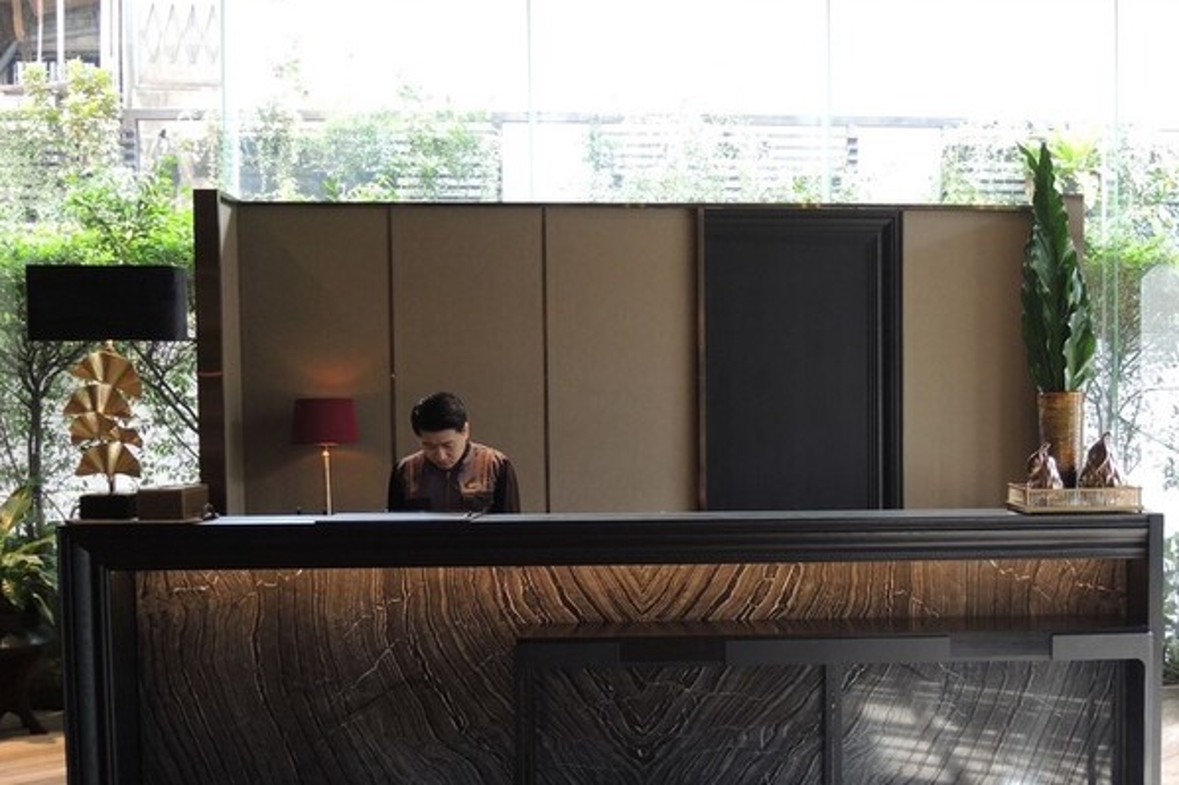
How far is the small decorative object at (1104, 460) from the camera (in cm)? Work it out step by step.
Edges: (1105, 433), (1104, 488)
True size ≈ 17.8 cm
Size in pixels = √((1105 - 1104)² + (488 - 433)²) = 55 px
Focal length ≈ 1350 px
Distance = focal length × true size / size in pixels = 1350 × 17.8 / 55 = 436.9 cm
